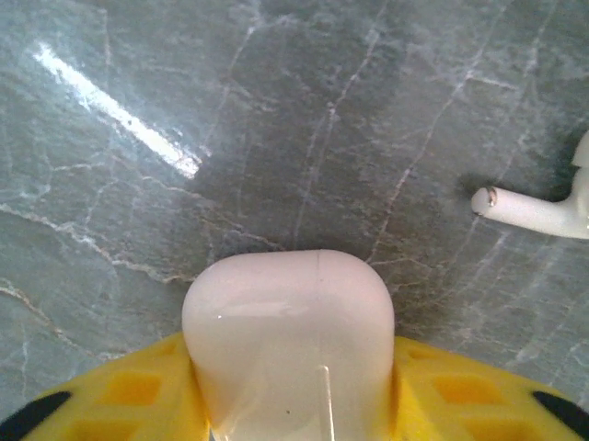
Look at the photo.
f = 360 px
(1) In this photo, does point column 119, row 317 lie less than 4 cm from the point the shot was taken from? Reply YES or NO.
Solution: NO.
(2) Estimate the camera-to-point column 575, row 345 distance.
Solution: 9.0 cm.
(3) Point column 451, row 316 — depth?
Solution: 8.8 cm.
